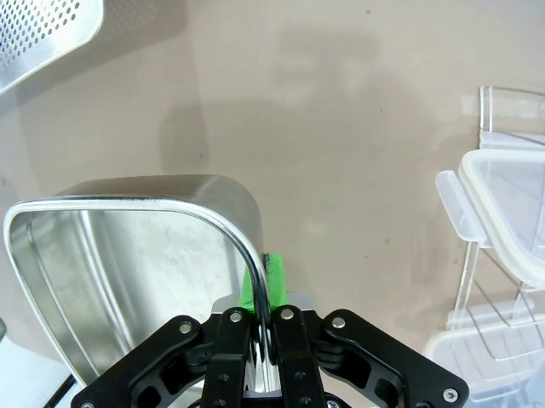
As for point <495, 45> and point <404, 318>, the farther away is point <404, 318>.
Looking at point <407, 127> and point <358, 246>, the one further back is point <358, 246>.
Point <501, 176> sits 24.0 centimetres from the camera.
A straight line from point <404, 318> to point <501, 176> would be 17.6 centimetres long.
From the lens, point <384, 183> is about 26.0 centimetres away.
